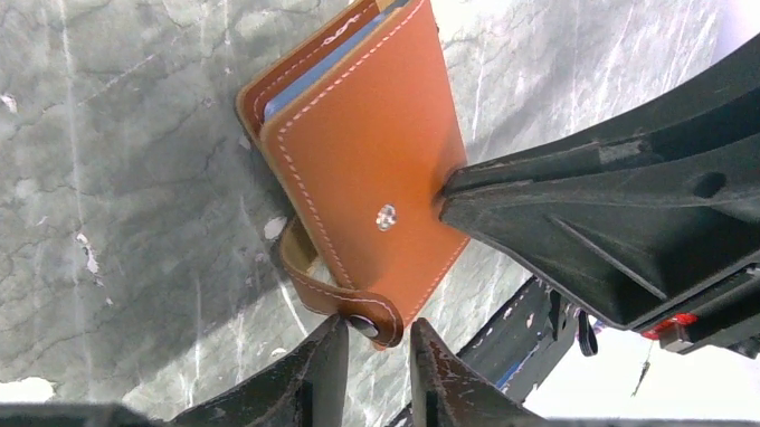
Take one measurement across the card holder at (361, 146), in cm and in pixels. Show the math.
Actual span ~ 8.9 cm
Opposite edges: (325, 25), (403, 335)
Span in the image = sqrt((403 - 325)**2 + (335 - 25)**2) = 320 px
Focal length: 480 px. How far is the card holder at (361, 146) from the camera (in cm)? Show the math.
Distance from the camera = focal length * actual span / span in the image = 480 * 8.9 / 320 = 13.3 cm
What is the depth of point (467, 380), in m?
0.094
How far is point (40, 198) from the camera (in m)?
0.103
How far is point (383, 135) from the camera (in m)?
0.143
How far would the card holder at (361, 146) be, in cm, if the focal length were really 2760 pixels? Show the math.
Distance from the camera = focal length * actual span / span in the image = 2760 * 8.9 / 320 = 76.8 cm
